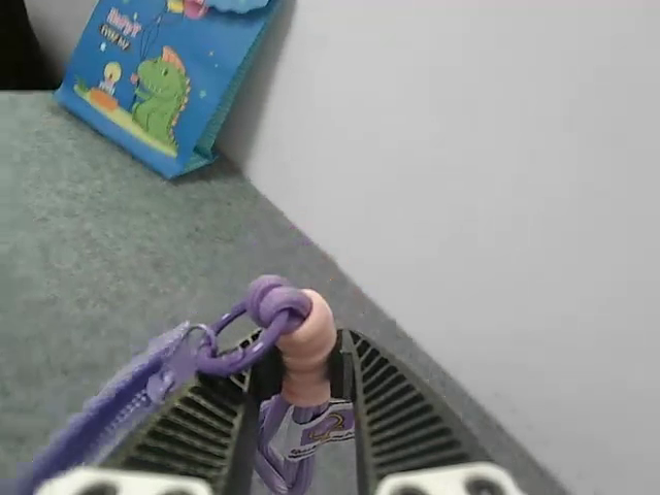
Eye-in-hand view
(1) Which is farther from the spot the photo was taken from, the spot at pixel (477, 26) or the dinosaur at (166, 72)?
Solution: The dinosaur at (166, 72)
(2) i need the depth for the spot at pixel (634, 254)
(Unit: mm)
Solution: 399 millimetres
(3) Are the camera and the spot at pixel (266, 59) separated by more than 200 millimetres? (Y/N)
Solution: Y
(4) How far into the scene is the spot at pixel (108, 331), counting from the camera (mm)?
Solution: 369 millimetres
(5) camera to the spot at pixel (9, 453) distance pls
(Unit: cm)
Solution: 28.4 centimetres
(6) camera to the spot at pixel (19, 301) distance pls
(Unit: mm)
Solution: 355 millimetres
